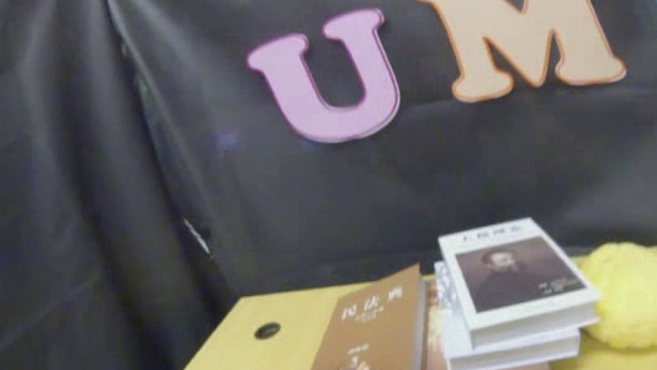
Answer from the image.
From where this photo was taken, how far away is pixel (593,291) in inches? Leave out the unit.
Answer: 15.4
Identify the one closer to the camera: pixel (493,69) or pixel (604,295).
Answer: pixel (604,295)
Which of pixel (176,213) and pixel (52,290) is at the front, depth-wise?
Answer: pixel (52,290)
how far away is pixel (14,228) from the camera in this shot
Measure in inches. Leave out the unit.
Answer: 26.9
